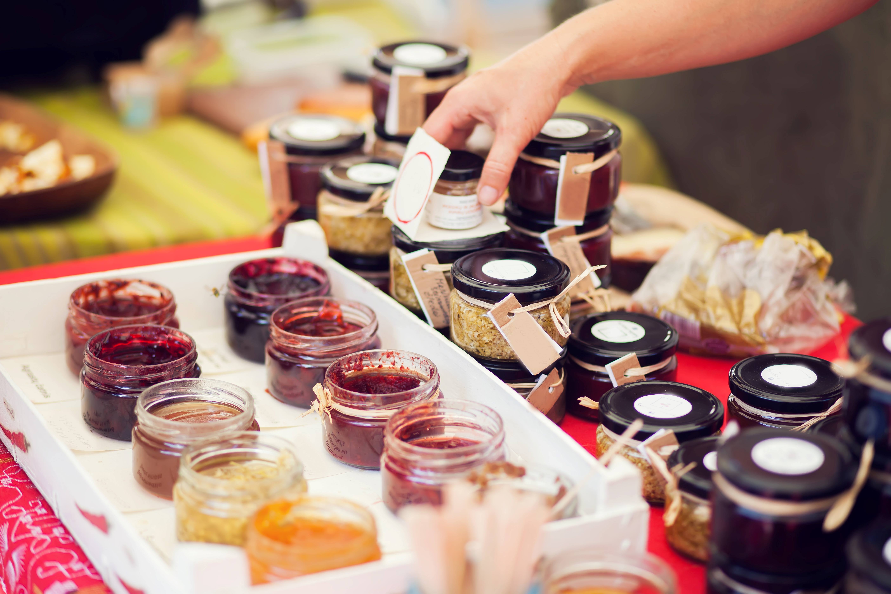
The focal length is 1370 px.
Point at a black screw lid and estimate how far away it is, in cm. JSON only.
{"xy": [786, 463], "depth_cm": 65.7}
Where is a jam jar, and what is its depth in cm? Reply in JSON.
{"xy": [779, 500], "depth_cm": 64.4}
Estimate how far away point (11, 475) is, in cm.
85.1
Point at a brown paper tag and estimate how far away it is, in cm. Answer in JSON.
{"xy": [524, 336], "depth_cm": 82.4}
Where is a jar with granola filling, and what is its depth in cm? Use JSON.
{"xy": [656, 418], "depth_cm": 79.0}
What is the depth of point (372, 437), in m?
0.81
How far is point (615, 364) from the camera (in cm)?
86.5
